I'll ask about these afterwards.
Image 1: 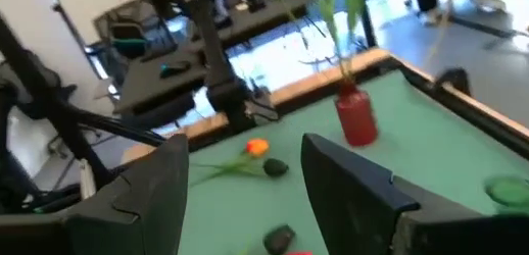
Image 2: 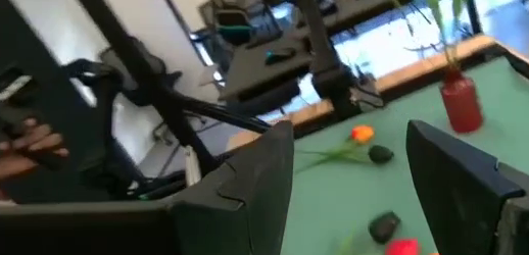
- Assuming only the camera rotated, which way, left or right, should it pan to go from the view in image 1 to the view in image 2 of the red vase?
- left
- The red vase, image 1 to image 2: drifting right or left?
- right
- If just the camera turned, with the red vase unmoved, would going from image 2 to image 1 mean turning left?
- no
